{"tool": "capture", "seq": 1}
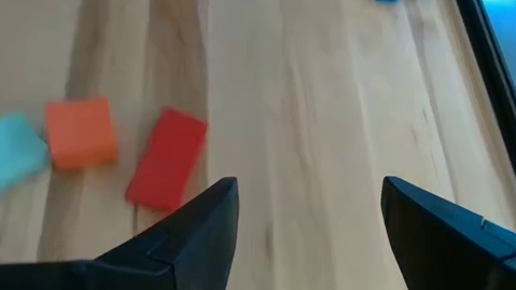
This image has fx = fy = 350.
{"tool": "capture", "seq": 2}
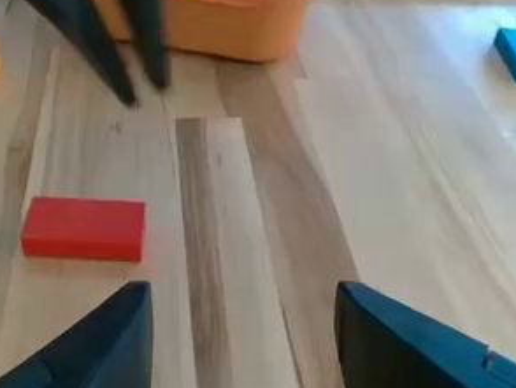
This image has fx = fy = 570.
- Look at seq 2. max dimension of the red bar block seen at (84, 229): 6 cm
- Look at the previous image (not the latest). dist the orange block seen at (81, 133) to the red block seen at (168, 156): 5 cm
